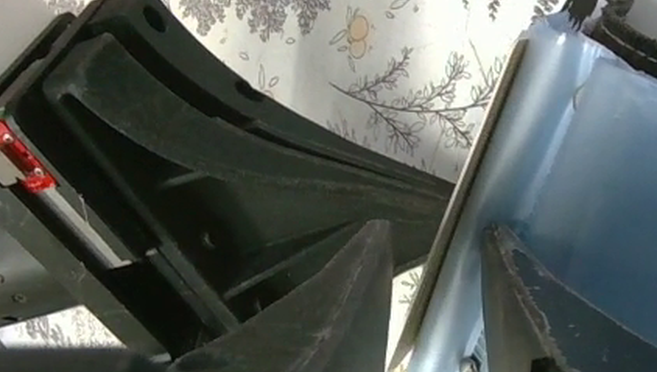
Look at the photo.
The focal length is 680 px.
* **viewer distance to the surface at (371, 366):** 10.9 cm
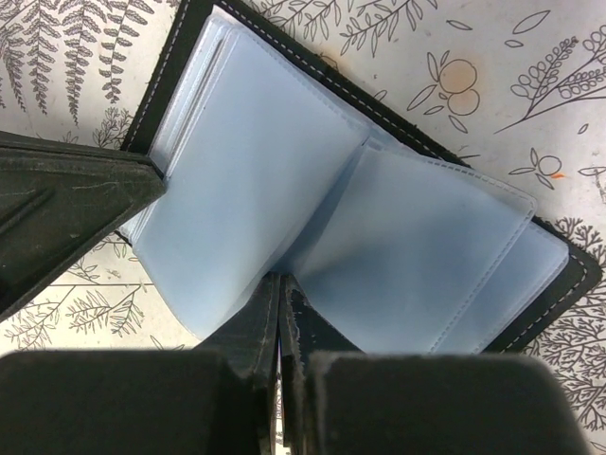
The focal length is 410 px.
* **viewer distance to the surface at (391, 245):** 12.8 cm
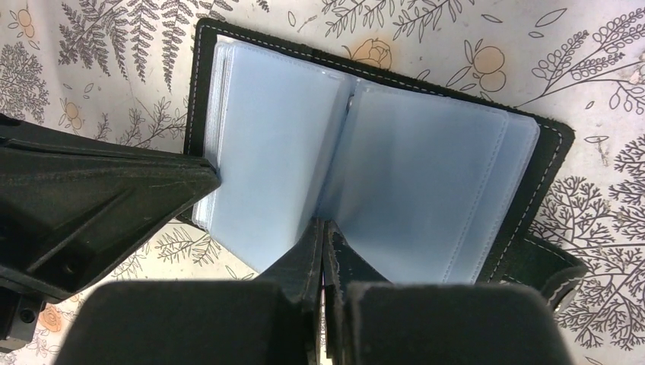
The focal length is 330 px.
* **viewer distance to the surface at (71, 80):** 19.1 cm
